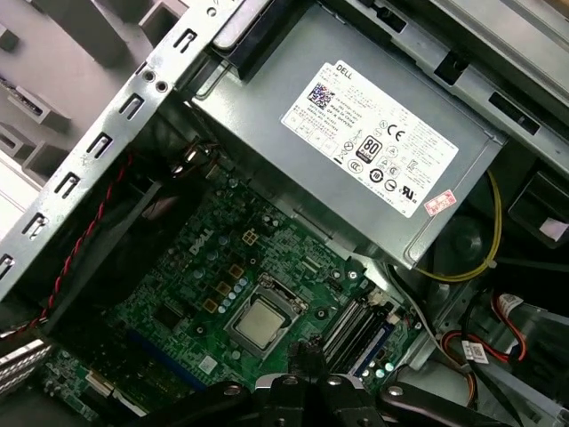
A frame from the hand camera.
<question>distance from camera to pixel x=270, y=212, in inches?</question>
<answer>around 12.1 inches</answer>
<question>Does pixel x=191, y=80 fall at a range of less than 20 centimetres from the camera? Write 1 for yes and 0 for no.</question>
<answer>1</answer>
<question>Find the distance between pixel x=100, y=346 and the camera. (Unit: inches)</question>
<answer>around 10.0 inches</answer>
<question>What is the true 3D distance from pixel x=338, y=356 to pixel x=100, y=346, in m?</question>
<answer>around 0.187 metres</answer>
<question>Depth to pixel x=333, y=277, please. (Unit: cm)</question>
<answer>around 30.4 centimetres</answer>
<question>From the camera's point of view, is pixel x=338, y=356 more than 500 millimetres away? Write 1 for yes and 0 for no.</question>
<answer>0</answer>
